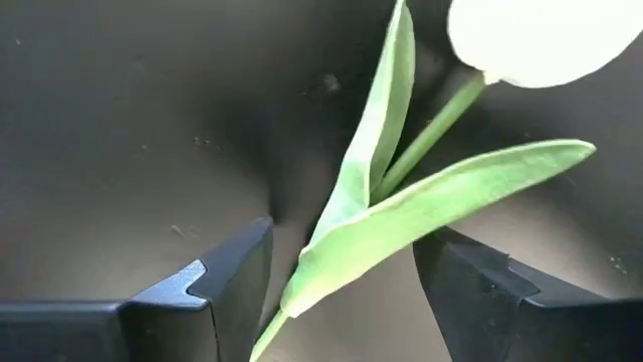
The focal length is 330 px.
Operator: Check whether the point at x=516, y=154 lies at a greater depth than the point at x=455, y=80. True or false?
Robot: False.
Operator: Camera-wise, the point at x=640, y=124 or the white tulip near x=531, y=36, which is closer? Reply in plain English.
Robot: The nearer one is the white tulip near x=531, y=36.
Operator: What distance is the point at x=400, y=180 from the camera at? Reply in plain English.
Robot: It's about 9.4 cm away.
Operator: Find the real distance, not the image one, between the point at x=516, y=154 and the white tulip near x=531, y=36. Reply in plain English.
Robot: Around 2.4 cm.
